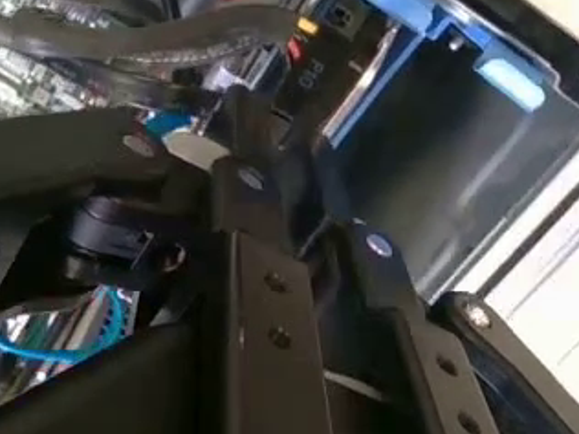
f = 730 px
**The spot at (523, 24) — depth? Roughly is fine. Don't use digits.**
Sixteen centimetres.

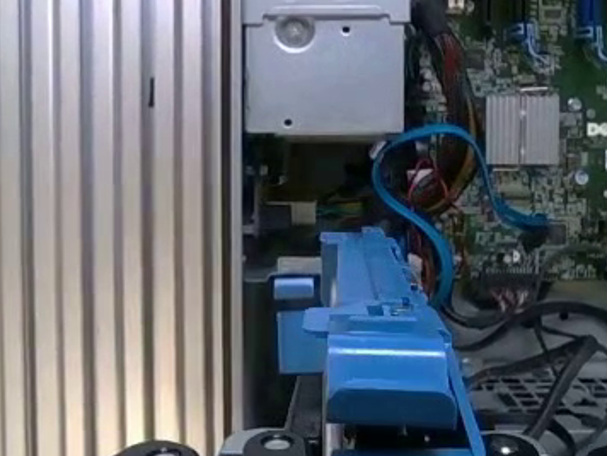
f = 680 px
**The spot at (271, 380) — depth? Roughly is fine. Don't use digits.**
Twenty-nine centimetres.

